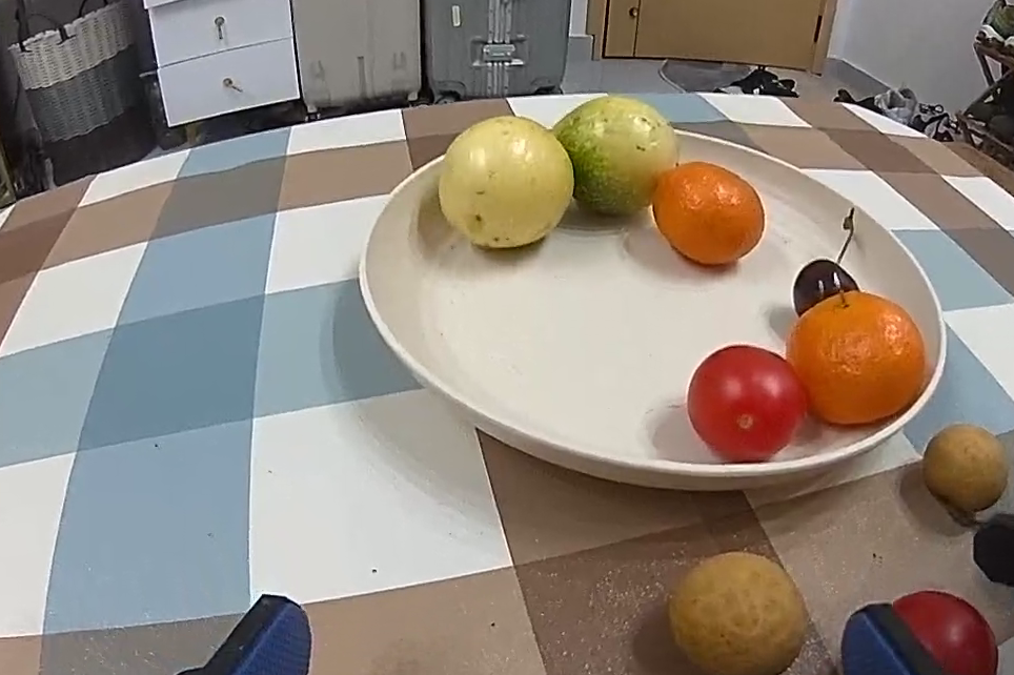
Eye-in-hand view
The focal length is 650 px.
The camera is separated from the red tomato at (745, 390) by 19.4 centimetres.
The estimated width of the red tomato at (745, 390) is 3.7 centimetres.
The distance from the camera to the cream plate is 24.5 centimetres.
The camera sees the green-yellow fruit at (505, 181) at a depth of 25.0 centimetres.
